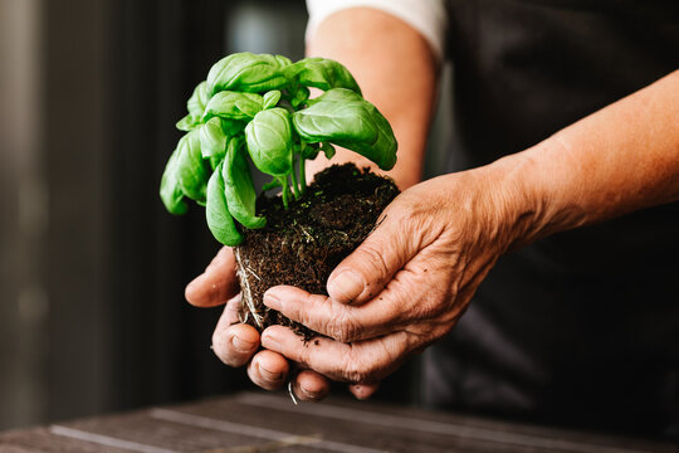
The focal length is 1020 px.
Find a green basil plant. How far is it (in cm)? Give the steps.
Position in the image: (265, 135)
Opposite edges: (160, 188), (358, 89)
Apparent size = √((358 - 160)² + (188 - 89)²) = 221 px
Actual size ≈ 12.0 cm
Distance from the camera = focal length × actual size / apparent size = 1020 × 12.0 / 221 = 55.4 cm
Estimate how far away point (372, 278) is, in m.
0.54
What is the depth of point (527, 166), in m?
0.62
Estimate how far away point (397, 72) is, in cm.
75.8
